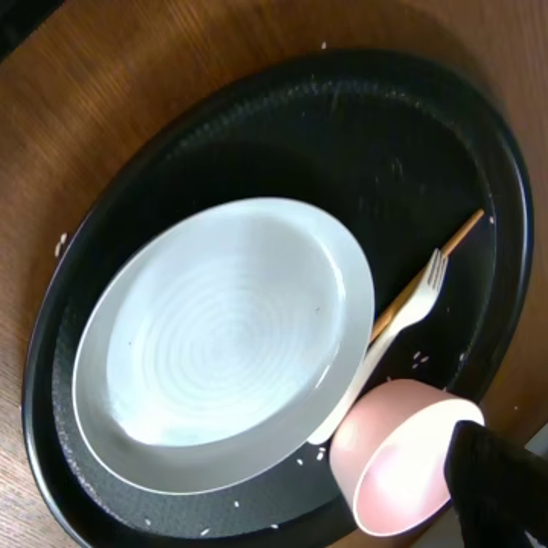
Left or right of the gripper: the black tray at <353, 131>? Answer in JSON.
=> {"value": "right"}
Tell me how much farther the gripper must advance to line up with the black tray at <353, 131>. (Unit: meters) Answer in JSON.
=> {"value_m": 0.21}
To get the black tray at <353, 131> straight ahead of the gripper, up or down in its camera view? Answer in JSON.
=> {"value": "up"}
